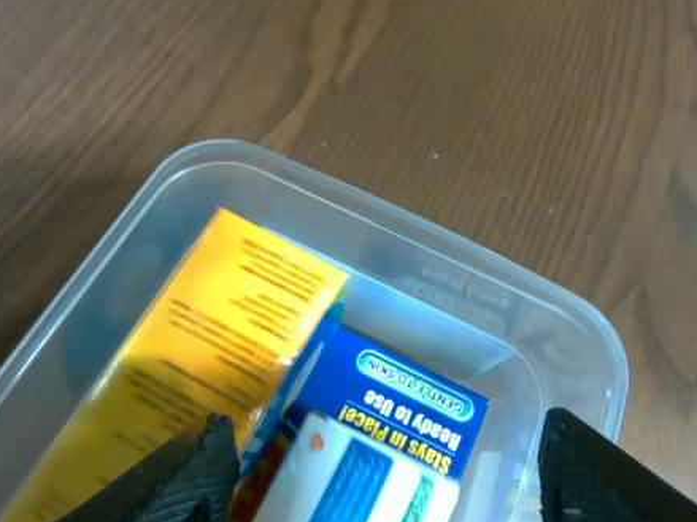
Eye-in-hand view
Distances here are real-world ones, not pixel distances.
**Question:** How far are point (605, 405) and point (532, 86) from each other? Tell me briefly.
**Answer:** The 3D distance between point (605, 405) and point (532, 86) comes to 21.4 centimetres.

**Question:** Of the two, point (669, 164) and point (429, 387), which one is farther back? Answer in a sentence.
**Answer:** Of point (669, 164) and point (429, 387), the one farther from the camera is point (669, 164).

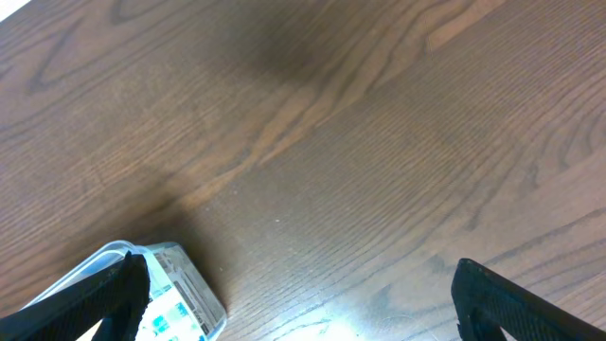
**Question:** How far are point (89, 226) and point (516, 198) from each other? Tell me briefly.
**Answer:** The 3D distance between point (89, 226) and point (516, 198) comes to 47.3 centimetres.

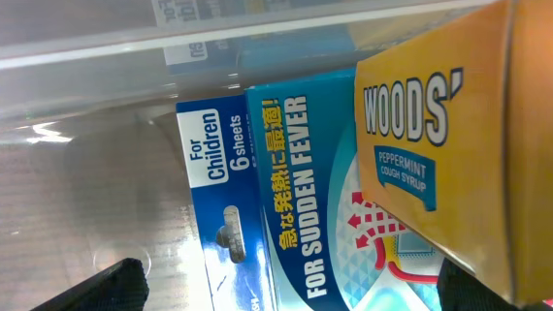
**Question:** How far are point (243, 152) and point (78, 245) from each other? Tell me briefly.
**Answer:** The 3D distance between point (243, 152) and point (78, 245) comes to 7.1 centimetres.

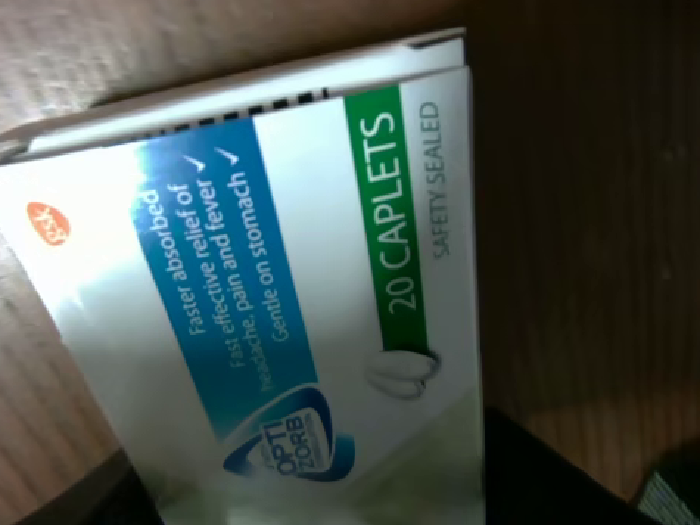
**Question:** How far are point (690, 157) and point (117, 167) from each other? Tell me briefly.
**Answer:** The 3D distance between point (690, 157) and point (117, 167) comes to 9.2 centimetres.

